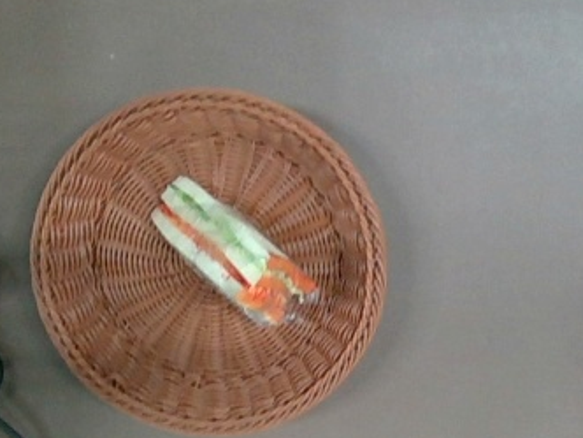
1. From the viewpoint of this shot, is the surface at 475,164 under 800 millimetres away?
yes
2. Can you tell how far the surface at 139,248 is from the camera? I need it in mm. Digits only.
609
3. How far off is the surface at 550,160 from whoever took this picture? I need it in mm. Digits only.
597
4. distance the surface at 299,150 and the surface at 550,160
I need it in mm. Digits only.
224
5. What's the distance from my viewpoint to the surface at 434,262? I need it in mm. Digits only.
612
6. What's the distance from my viewpoint to the surface at 575,48? I need it in mm. Digits only.
584
7. Estimate how far from the lens the surface at 299,150 is. I need it in mm. Digits only.
573
